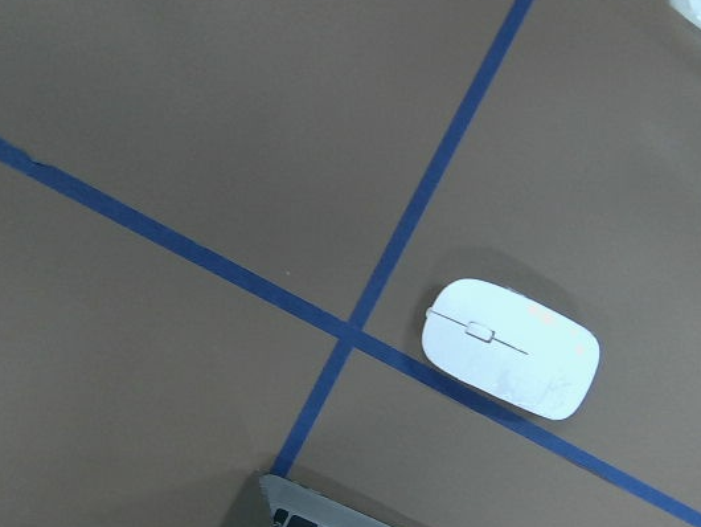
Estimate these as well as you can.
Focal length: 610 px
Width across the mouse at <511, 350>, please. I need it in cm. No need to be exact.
Around 6 cm
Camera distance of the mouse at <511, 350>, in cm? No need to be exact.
Around 35 cm
